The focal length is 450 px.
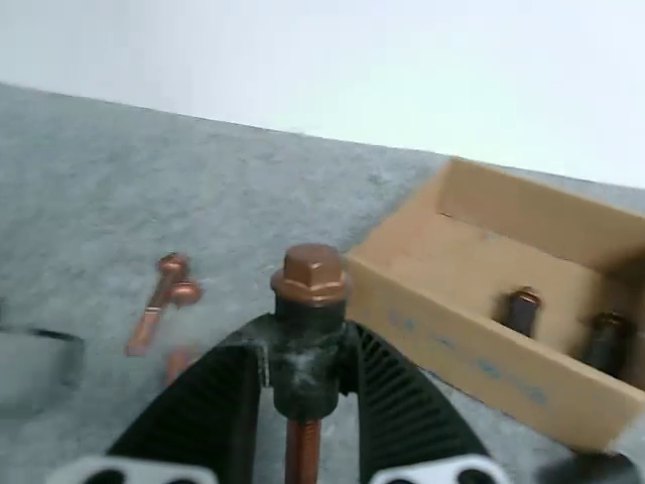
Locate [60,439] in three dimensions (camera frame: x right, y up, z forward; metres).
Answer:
(-0.128, -0.092, 0.212)

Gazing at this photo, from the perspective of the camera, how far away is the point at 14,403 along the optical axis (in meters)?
0.225

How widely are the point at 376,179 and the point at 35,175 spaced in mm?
306

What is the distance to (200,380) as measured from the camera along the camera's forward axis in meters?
0.096

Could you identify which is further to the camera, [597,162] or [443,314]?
[597,162]

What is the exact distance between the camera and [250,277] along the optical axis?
1.007ft

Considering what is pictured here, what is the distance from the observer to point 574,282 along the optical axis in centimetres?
30.8

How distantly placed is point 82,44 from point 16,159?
0.568 feet

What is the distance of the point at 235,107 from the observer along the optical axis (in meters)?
0.503

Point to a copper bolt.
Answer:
(310, 274)

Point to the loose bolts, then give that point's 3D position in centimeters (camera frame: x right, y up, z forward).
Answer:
(161, 292), at (-10.6, -3.1, 27.9)

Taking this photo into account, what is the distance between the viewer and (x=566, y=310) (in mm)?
287

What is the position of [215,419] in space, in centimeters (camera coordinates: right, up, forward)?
(-2.3, -3.4, 8.7)

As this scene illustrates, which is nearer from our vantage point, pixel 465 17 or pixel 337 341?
pixel 337 341

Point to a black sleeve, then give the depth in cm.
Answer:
(303, 369), 11.0 cm

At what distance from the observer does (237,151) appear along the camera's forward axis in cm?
45.7

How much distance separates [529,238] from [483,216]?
0.120 feet

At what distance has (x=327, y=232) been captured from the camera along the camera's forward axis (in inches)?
13.81

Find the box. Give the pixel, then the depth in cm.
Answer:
(474, 353), 22.0 cm

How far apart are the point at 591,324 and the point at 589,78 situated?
0.223 metres

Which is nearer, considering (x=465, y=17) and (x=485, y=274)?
(x=485, y=274)
